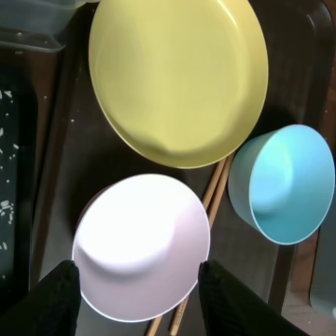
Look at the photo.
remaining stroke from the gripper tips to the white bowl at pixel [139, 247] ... 153mm
